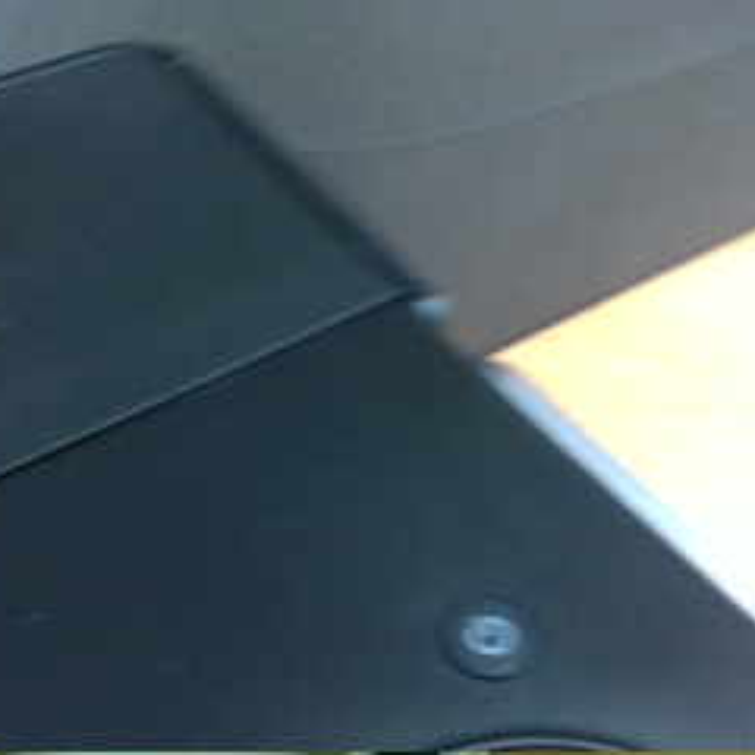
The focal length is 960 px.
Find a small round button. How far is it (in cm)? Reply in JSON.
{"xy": [489, 640], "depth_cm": 12.5}
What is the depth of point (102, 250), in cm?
18.6
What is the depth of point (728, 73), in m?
0.510
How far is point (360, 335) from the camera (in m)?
0.168
